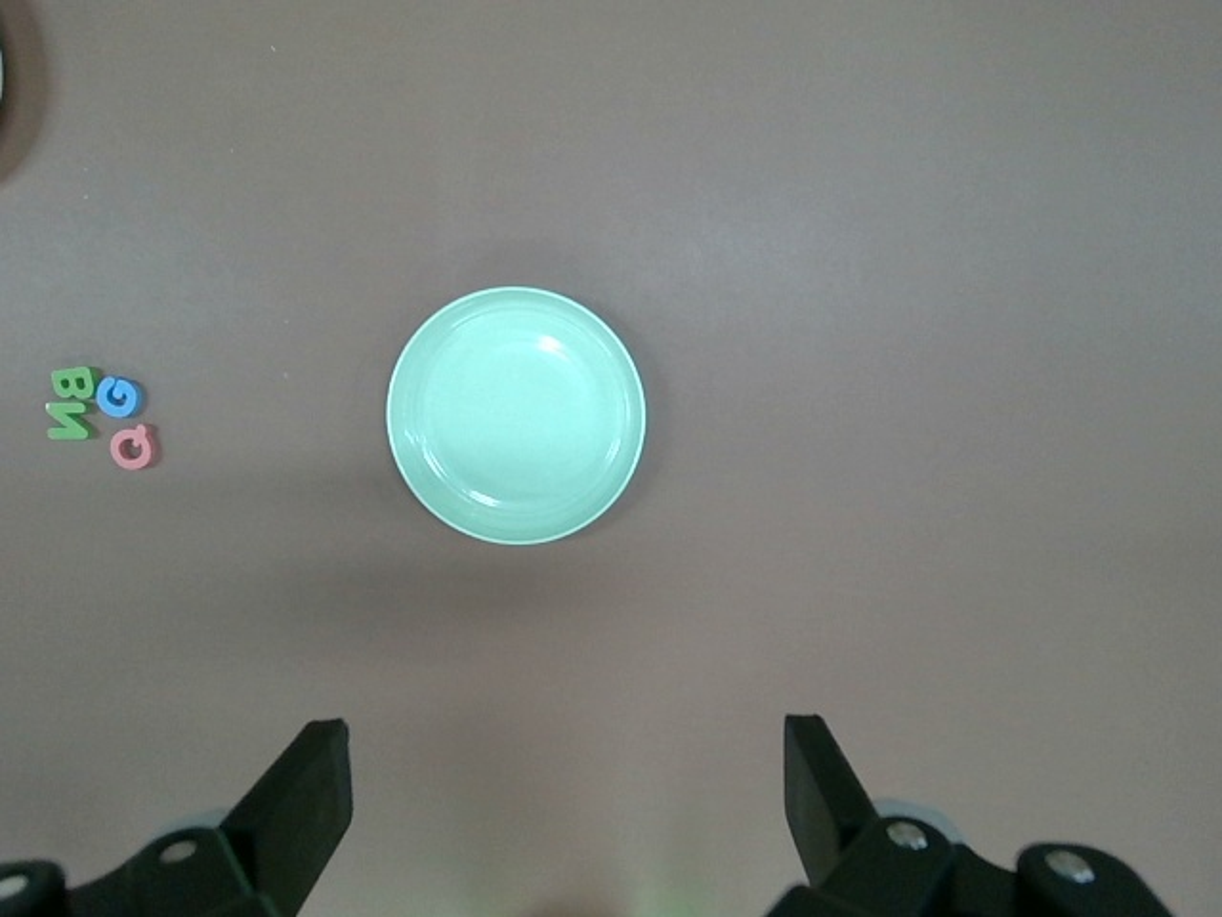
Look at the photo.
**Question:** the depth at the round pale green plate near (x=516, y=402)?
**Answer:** ~0.585 m.

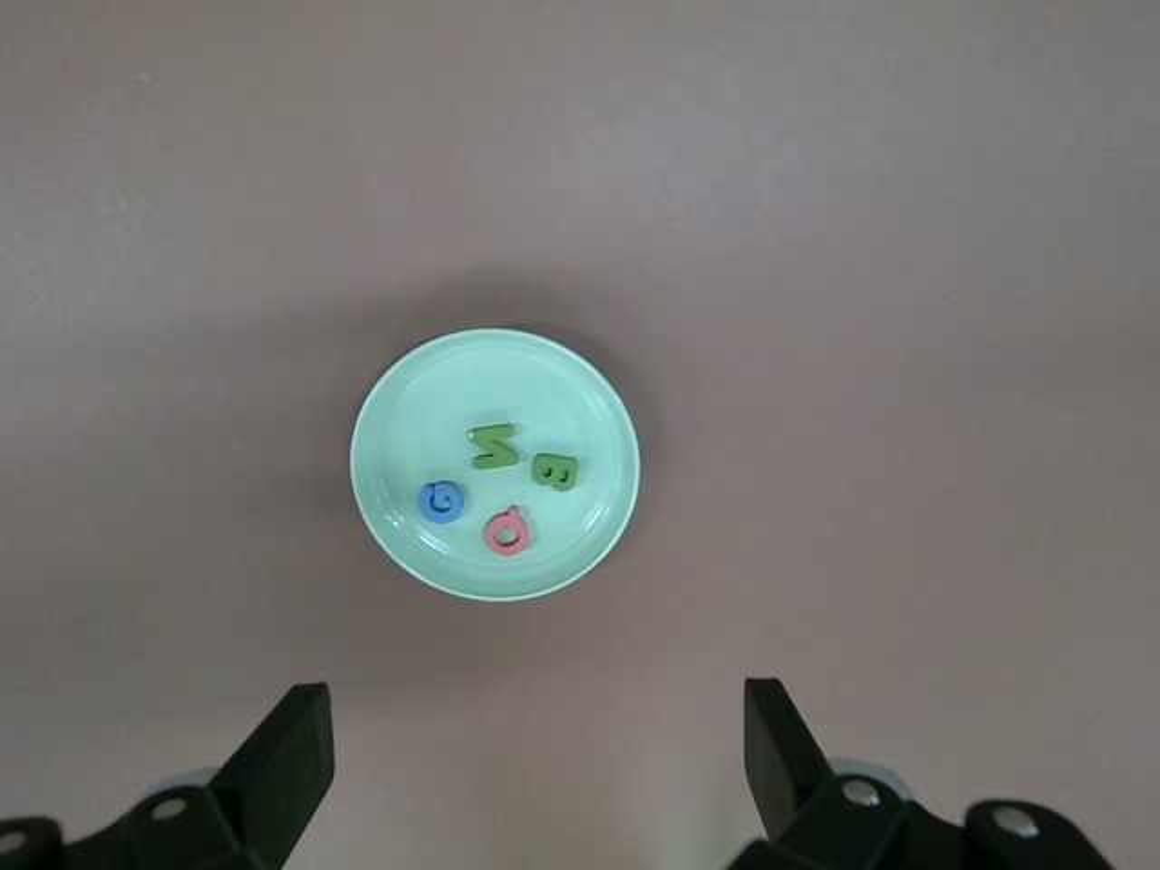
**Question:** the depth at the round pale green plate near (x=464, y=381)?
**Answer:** ~0.485 m.

